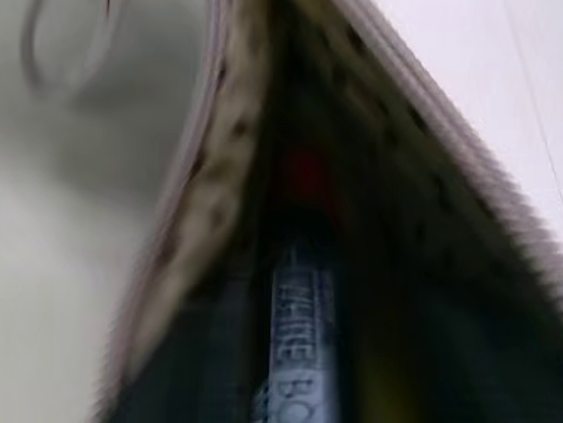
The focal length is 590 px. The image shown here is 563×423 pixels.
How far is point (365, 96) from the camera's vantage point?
0.093m

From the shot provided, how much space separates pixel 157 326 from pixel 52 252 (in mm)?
68

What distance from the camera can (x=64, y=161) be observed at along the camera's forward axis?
143 millimetres

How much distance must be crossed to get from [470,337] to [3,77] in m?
0.126

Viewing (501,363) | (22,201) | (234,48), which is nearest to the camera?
(501,363)

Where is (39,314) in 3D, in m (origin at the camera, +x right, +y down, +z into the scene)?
(-0.052, 0.022, 0.121)

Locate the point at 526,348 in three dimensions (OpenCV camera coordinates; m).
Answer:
(0.029, 0.016, 0.068)

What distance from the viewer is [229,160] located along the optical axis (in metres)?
0.094

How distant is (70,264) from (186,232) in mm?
59

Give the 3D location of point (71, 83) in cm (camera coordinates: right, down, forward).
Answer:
(-5.5, -3.3, 15.4)

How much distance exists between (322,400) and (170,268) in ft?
0.095

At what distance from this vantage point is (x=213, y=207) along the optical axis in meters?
0.089

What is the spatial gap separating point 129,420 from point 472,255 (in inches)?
1.96

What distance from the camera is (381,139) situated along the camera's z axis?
0.302 ft

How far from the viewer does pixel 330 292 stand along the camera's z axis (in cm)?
9.8

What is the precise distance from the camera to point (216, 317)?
7.7 centimetres

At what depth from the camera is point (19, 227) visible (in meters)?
0.128

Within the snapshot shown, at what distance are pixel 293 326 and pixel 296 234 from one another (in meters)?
0.020

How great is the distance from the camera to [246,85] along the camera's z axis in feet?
0.317

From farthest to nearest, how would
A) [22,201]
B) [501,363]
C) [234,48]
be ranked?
[22,201]
[234,48]
[501,363]

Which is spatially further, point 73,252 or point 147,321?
point 73,252

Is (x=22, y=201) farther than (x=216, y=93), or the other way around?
(x=22, y=201)

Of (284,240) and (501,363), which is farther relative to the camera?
(284,240)
